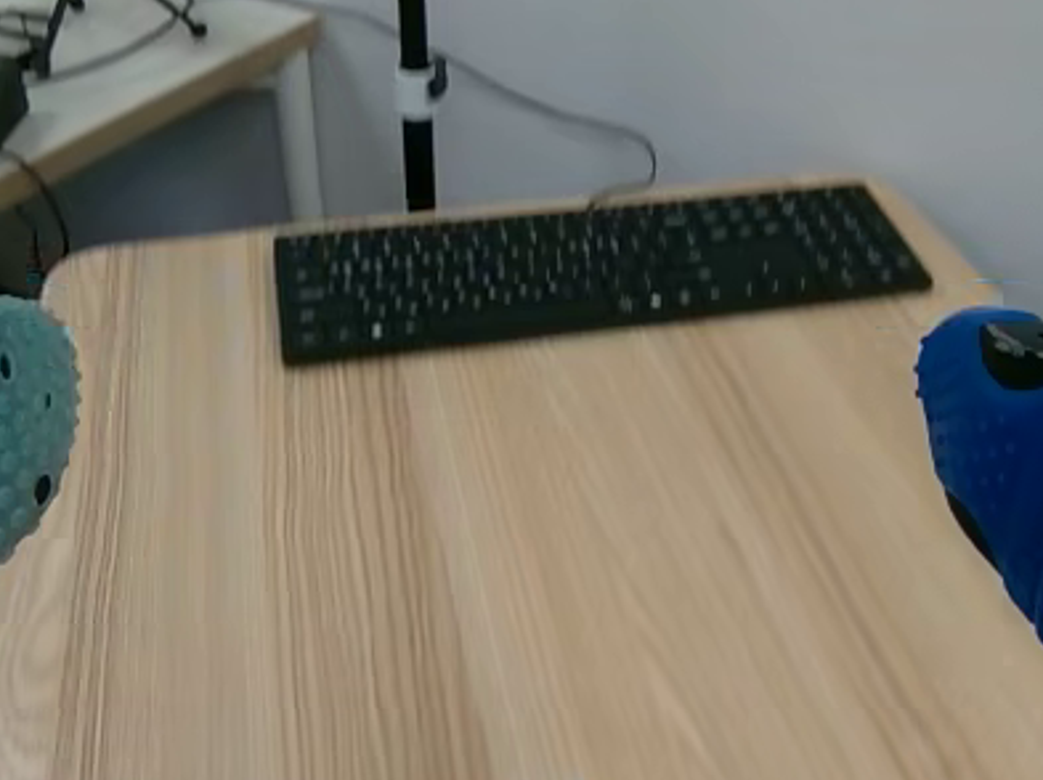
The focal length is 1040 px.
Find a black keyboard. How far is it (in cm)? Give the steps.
Location: (362, 293)
Endpoints: (279, 303), (893, 230)
Size in the image = √((893 − 279)² + (303 − 230)²) = 618 px
Real size ≈ 40.3 cm
Distance = focal length × real size ÷ size in the image = 1040 × 40.3 ÷ 618 = 67.8 cm
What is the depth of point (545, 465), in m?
0.54
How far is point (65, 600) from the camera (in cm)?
45.6
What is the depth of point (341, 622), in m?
0.46
